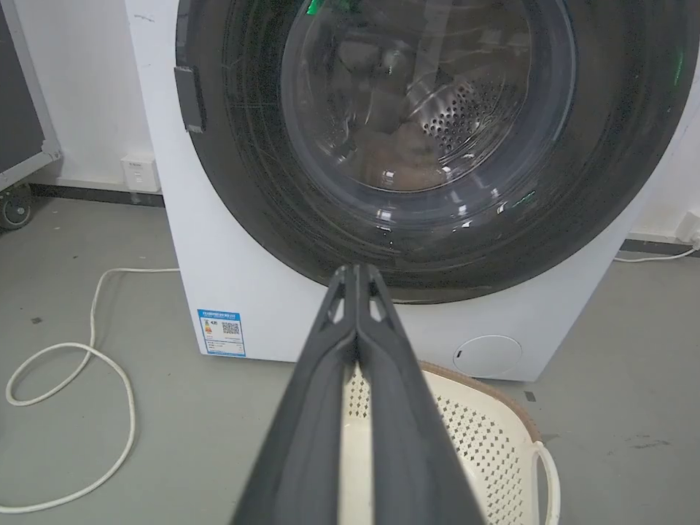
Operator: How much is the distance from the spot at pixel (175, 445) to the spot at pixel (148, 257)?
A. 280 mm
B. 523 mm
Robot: B.
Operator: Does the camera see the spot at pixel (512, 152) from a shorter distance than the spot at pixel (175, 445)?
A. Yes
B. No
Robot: A.
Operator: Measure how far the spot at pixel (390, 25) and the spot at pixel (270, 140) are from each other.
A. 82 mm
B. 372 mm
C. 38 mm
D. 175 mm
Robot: D.
